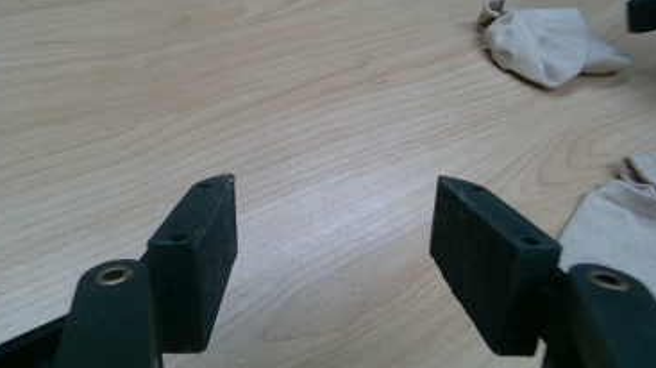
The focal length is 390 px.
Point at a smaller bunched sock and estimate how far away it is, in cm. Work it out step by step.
Position in the image: (546, 43)
Opposite edges: (482, 38), (624, 56)
Apparent span = sqrt((624 - 482)^2 + (56 - 38)^2) = 143 px
Real span: about 10.4 cm
Distance = focal length * real span / apparent span = 390 * 10.4 / 143 = 28.4 cm
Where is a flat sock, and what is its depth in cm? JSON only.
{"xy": [626, 217], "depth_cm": 20.2}
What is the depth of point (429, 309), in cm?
16.4
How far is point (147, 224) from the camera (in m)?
0.175
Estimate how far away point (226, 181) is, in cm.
9.8
